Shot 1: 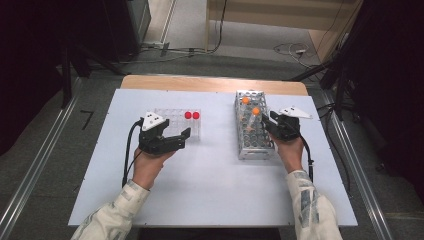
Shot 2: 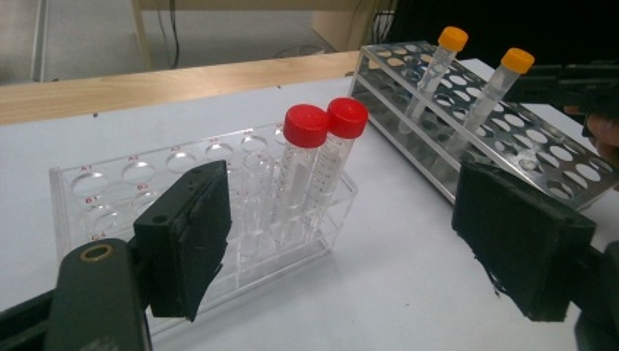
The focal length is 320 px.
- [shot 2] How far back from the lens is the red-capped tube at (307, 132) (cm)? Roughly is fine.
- 14 centimetres.
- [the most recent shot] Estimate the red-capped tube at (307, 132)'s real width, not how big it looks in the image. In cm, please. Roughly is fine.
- 2 centimetres.
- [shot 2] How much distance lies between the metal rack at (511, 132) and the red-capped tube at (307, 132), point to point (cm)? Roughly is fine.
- 22 centimetres.
